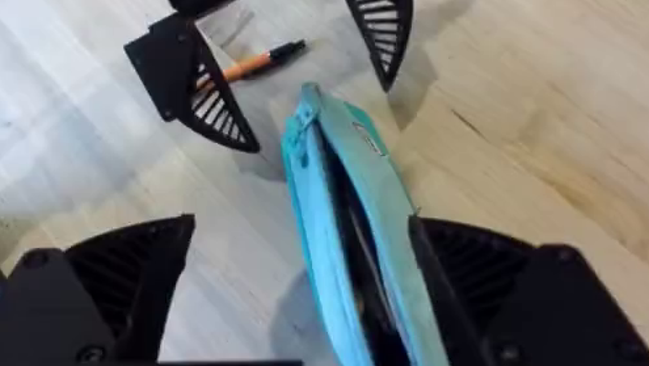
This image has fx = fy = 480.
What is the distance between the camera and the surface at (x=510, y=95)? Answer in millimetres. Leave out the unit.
392
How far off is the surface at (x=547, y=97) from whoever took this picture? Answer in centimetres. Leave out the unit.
39
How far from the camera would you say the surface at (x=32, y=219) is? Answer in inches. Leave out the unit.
17
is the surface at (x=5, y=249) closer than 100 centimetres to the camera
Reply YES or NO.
YES.
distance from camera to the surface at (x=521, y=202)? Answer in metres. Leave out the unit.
0.37
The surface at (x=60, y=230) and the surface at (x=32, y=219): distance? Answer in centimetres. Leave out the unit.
3
